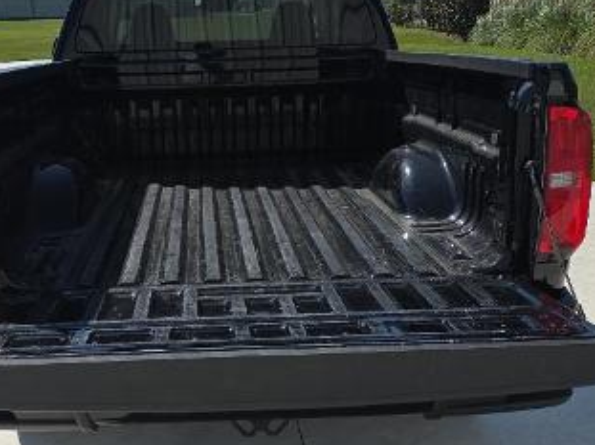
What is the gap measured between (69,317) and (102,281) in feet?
1.33

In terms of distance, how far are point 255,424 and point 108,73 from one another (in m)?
2.85

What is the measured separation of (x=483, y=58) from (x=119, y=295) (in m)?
1.55

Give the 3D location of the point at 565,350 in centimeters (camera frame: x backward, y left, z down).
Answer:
(-240, -72, 35)

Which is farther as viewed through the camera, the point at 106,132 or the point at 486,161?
the point at 106,132

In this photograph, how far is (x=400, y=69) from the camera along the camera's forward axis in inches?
177

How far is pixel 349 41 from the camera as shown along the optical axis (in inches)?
199

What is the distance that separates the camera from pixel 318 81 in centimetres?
508

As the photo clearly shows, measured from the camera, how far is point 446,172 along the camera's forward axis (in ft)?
12.4

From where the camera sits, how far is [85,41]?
4828mm

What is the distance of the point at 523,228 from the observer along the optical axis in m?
3.01

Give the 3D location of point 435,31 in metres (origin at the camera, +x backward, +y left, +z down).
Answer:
(-32.33, -4.96, -6.95)

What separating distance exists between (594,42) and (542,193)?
1857 cm

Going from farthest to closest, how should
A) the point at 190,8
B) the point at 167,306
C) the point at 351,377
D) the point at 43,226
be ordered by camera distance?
the point at 190,8
the point at 43,226
the point at 167,306
the point at 351,377

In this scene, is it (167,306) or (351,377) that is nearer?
(351,377)

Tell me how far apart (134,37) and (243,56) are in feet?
2.07

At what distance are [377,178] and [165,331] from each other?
6.81ft

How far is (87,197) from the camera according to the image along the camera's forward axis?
13.0ft

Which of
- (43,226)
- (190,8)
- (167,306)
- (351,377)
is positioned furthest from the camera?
(190,8)

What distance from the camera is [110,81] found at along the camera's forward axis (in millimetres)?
4883

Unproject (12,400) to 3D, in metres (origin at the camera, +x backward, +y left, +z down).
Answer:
(-2.21, 0.75, 0.47)

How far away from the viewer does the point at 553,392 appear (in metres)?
2.64

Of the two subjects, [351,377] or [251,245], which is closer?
[351,377]
